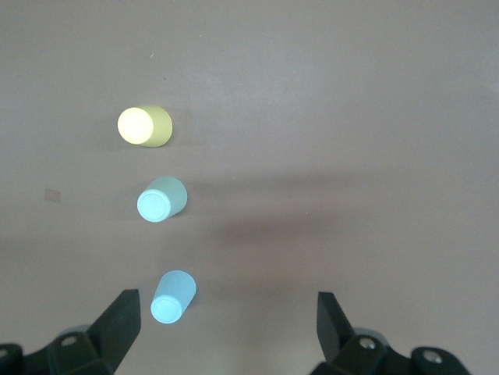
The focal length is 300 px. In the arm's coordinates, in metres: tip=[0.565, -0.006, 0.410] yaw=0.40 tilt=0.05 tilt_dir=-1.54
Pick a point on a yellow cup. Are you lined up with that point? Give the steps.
Yellow cup: at (144, 125)
Going straight down, the gripper lands at: (247, 184)
Error right in the picture ≈ -0.158 m
Error up in the picture ≈ 0.108 m
Picture right, in the arm's axes = (cos(yaw), sin(yaw)) = (cos(0.40), sin(0.40)) = (0.921, 0.389)
Picture up, in the arm's axes = (-sin(yaw), cos(yaw)) = (-0.389, 0.921)
Move = error right · picture right + error up · picture up = -0.158 · (0.921, 0.389) + 0.108 · (-0.389, 0.921) = (-0.188, 0.038) m
Target = tip + move = (0.565, -0.006) + (-0.188, 0.038) = (0.377, 0.032) m
Length of the move = √((-0.188)² + 0.038²) = 0.192 m
Lined up (within 0.02 m)? 0.192 ≥ 0.02, so no
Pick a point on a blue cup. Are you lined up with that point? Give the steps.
Blue cup: at (175, 291)
Going straight down, the gripper lands at: (247, 184)
Error right in the picture ≈ -0.122 m
Error up in the picture ≈ -0.168 m
Picture right, in the arm's axes = (cos(yaw), sin(yaw)) = (cos(0.40), sin(0.40)) = (0.921, 0.389)
Picture up, in the arm's axes = (-sin(yaw), cos(yaw)) = (-0.389, 0.921)
Move = error right · picture right + error up · picture up = -0.122 · (0.921, 0.389) + (-0.168) · (-0.389, 0.921) = (-0.047, -0.202) m
Target = tip + move = (0.565, -0.006) + (-0.047, -0.202) = (0.518, -0.208) m
Length of the move = √((-0.047)² + (-0.202)²) = 0.207 m
Lined up (within 0.02 m)? 0.207 ≥ 0.02, so no
